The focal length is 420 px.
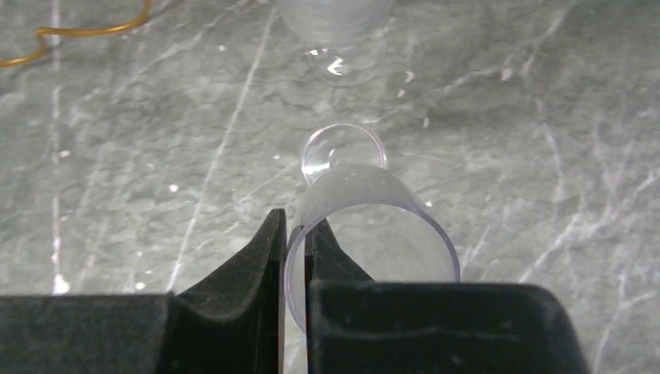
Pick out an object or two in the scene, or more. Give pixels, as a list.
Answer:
- clear wine glass [375,234]

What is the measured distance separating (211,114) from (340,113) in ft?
0.372

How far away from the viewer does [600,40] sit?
0.331 meters

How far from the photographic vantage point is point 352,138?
1.157 feet

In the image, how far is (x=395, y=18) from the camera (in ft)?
1.131

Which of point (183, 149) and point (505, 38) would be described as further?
point (183, 149)

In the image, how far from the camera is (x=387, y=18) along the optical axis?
0.345 metres

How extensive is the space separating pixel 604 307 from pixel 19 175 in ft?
1.719

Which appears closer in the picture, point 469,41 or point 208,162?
point 469,41

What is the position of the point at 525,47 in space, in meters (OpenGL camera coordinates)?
(0.159, 0.113, -0.336)

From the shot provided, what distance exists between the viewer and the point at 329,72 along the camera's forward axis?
35.1 cm

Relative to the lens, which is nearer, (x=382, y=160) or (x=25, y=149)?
(x=382, y=160)

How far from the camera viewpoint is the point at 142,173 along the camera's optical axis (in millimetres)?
370

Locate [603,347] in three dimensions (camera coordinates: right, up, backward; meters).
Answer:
(0.218, -0.128, -0.340)

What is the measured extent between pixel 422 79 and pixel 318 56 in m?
0.089

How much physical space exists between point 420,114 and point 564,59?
122mm

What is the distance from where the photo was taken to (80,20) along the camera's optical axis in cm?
37.0

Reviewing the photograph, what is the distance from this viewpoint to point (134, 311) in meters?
0.033
